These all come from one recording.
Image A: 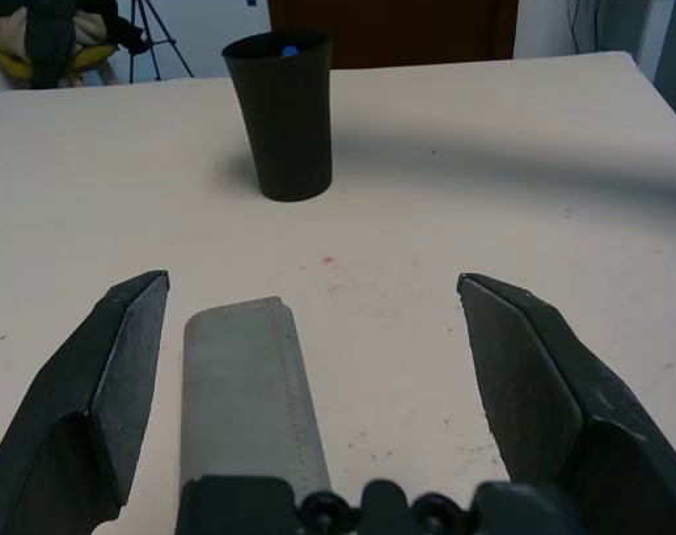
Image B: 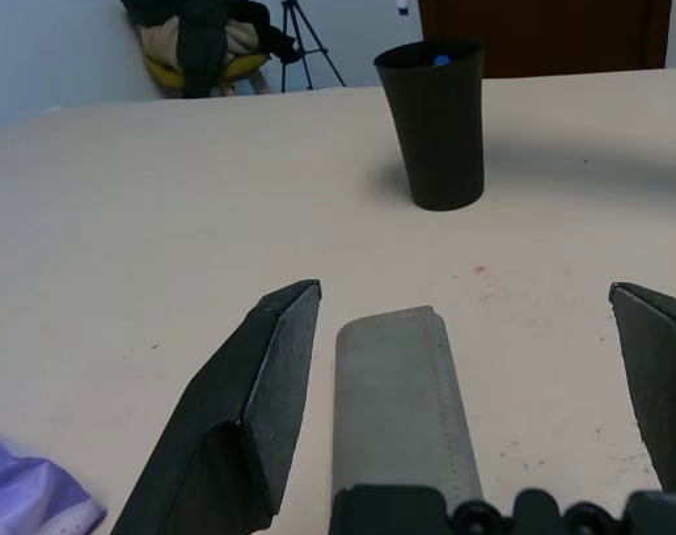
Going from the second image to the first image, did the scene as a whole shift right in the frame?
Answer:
no
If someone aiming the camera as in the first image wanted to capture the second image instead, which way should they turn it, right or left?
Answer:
left
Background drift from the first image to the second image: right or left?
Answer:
right
